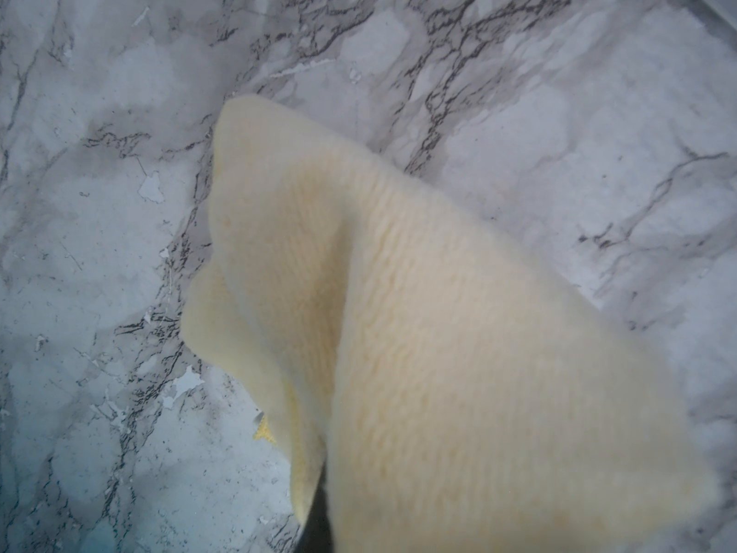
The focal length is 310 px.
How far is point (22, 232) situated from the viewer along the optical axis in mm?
171

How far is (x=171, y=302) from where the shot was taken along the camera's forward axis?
0.551 ft

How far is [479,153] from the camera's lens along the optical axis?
14.1cm

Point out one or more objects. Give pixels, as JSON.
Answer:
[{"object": "pale yellow cloth", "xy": [432, 312]}]

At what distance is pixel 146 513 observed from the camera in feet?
0.628

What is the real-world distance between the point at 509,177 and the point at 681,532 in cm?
18.5

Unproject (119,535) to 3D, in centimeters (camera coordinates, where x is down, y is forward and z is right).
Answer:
(16.1, 19.6, -16.7)

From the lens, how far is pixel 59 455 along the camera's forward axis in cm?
19.2

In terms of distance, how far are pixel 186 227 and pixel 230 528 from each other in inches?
6.80

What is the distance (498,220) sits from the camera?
144 mm

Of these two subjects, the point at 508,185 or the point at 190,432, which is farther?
the point at 190,432

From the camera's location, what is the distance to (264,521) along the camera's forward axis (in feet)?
0.601

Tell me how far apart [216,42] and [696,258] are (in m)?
0.234

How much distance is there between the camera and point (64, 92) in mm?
156

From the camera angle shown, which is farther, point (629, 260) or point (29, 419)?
point (29, 419)

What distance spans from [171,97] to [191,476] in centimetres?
20.3

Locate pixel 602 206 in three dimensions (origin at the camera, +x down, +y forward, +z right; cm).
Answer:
(-2.8, 13.9, 10.0)
